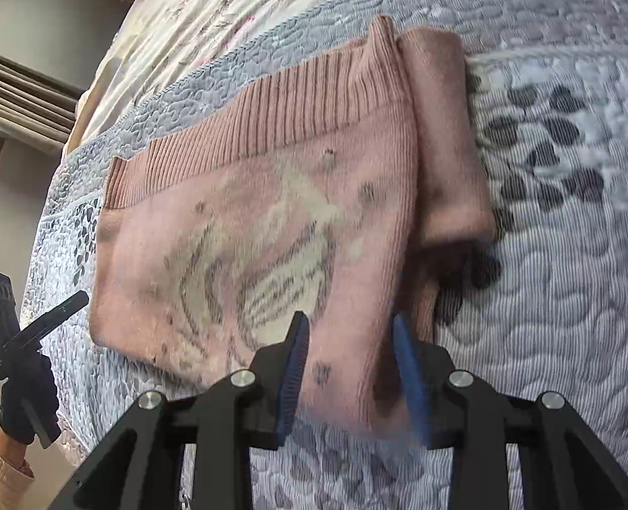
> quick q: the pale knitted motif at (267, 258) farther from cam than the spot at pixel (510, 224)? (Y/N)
Y
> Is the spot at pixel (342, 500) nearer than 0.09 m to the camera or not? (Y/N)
N
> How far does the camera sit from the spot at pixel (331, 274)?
0.175 m
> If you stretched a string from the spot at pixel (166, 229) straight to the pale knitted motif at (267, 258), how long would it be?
0.138 m
